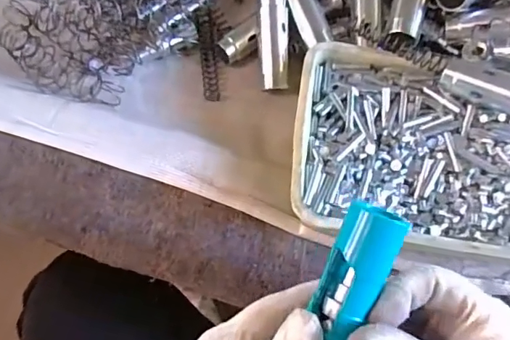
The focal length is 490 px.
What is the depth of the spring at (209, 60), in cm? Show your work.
Opposite edges: (203, 8), (212, 101)
True size: about 7.4 cm
Size in the image = sqrt((212 - 203)^2 + (101 - 8)^2) = 93 px
Distance = focal length * true size / size in the image = 490 * 7.4 / 93 = 39.0 cm
